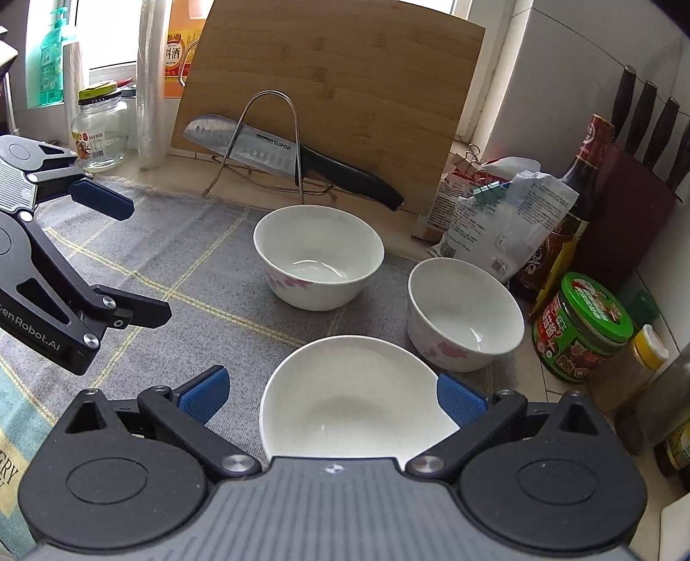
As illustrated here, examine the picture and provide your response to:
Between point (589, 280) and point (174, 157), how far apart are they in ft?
2.128

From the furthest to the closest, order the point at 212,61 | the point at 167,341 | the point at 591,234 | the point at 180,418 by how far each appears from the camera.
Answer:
the point at 212,61 > the point at 591,234 > the point at 167,341 > the point at 180,418

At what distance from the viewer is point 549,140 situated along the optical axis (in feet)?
1.035

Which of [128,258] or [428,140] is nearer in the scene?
[128,258]

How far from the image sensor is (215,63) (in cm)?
31.7

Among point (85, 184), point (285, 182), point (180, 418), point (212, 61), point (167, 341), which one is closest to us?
point (180, 418)

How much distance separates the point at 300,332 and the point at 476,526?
0.763 feet

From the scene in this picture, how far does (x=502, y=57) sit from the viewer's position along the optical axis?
325 millimetres

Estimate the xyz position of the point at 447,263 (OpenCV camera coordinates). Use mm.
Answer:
(105, -31, 283)

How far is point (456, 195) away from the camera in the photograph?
1.202 ft

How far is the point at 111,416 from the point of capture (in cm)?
6.5

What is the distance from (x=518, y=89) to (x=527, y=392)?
14.25 inches

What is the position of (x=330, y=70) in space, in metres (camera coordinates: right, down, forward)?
(-0.004, -0.259, 0.303)

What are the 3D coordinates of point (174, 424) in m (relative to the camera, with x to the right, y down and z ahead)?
(-0.040, 0.032, 0.068)

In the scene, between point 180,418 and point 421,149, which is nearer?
point 180,418

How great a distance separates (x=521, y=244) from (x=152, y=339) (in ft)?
1.224

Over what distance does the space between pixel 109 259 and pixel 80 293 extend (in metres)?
0.219

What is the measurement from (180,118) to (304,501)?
0.466m

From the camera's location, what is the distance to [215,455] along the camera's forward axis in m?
0.056

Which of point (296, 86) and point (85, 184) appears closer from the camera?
point (85, 184)

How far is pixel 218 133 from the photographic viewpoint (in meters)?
0.350

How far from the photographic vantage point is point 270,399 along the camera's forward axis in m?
0.163

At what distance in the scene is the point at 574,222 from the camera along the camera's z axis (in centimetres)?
27.2
